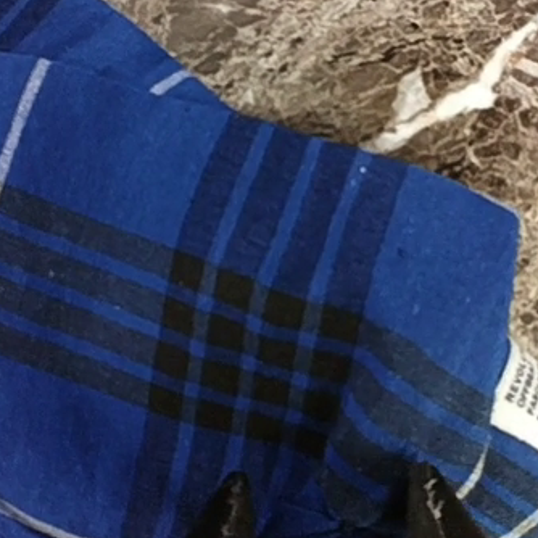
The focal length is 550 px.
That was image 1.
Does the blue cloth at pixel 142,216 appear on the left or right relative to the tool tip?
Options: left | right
left
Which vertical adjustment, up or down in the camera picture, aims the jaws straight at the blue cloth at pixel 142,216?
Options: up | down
up
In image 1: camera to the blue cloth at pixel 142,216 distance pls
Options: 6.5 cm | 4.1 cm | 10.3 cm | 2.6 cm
10.3 cm
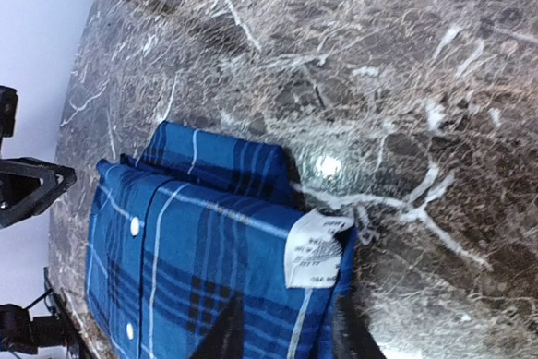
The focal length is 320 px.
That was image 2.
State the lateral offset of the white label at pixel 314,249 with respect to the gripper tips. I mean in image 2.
Right: 1.1 cm
